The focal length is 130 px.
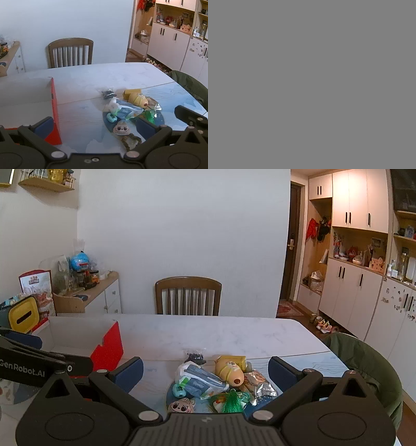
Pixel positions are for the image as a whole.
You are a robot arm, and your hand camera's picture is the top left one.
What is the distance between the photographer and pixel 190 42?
177.7cm

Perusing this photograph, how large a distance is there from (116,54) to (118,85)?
1.077 metres

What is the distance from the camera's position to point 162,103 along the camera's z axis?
1.788 ft

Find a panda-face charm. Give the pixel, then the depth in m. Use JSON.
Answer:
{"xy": [121, 129], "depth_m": 0.373}

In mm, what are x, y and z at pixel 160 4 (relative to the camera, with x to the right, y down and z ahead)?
(1263, -1733, 2168)

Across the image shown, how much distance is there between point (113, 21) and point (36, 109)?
4.242ft

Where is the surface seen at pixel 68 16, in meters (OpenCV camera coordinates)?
(-0.347, -0.688, 1.122)

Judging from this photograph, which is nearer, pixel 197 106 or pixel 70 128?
pixel 70 128

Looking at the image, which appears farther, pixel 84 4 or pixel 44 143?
pixel 84 4

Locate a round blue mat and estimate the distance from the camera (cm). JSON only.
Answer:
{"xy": [160, 120], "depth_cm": 45.3}

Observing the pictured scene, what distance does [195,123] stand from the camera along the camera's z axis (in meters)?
0.117

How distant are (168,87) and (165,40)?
81.49 inches

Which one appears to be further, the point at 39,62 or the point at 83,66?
the point at 39,62

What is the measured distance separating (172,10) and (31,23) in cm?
272.8

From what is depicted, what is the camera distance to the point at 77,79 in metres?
0.629

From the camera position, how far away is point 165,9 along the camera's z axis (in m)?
2.268

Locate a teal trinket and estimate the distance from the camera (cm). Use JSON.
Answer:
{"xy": [111, 118], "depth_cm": 42.1}

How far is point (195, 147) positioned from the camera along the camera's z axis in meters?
0.053

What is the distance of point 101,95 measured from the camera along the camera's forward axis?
54.9 centimetres

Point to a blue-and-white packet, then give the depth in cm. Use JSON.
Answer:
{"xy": [125, 110], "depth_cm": 41.8}

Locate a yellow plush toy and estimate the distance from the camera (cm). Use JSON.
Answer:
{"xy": [138, 100], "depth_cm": 45.0}

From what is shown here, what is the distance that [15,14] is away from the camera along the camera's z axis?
2.805 feet
